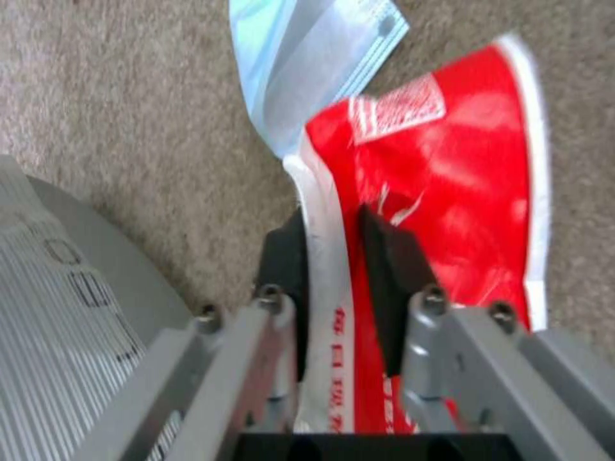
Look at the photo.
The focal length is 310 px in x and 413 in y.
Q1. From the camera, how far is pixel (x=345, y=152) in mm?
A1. Seen from the camera, pixel (x=345, y=152) lies at a depth of 122 mm.

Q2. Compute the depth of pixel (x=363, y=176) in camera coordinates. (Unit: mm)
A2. Pixel (x=363, y=176) is at a depth of 124 mm.

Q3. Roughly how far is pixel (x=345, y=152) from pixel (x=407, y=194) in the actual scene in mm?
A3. The straight-line distance between pixel (x=345, y=152) and pixel (x=407, y=194) is 27 mm.

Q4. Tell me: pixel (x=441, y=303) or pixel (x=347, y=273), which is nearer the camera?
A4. Depth-wise, of pixel (x=441, y=303) and pixel (x=347, y=273), the nearer is pixel (x=441, y=303).

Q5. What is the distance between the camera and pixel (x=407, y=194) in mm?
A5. Seen from the camera, pixel (x=407, y=194) lies at a depth of 120 mm.

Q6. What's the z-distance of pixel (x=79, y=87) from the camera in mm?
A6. In this image, the depth of pixel (x=79, y=87) is roughly 264 mm.

